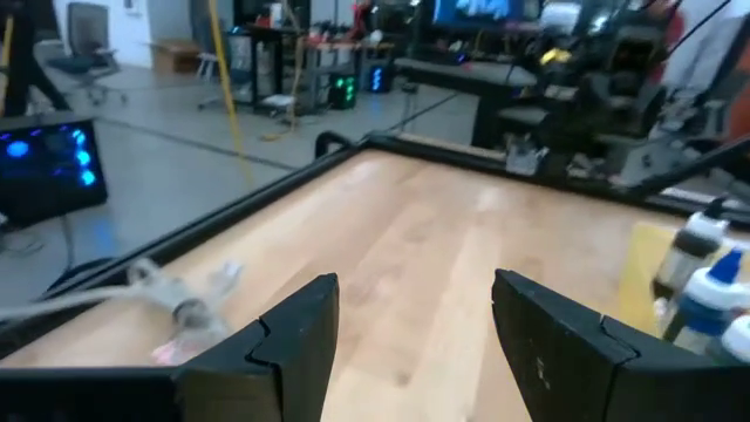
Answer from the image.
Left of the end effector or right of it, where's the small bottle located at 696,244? right
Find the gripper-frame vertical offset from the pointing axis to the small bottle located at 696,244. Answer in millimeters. down: 98
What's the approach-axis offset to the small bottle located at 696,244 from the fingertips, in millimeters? 242
